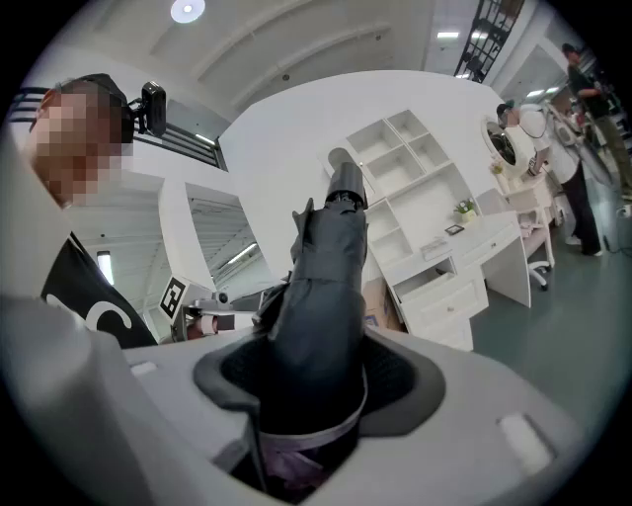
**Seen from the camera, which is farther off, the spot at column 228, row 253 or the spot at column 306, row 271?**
The spot at column 228, row 253

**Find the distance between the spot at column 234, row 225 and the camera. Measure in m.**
3.05 meters

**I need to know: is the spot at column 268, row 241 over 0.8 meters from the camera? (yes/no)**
Yes

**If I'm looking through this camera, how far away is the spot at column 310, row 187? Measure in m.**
1.57 meters

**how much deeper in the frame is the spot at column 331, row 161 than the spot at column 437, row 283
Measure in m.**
0.48 meters

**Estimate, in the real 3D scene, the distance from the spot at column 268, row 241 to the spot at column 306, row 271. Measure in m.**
1.81 meters

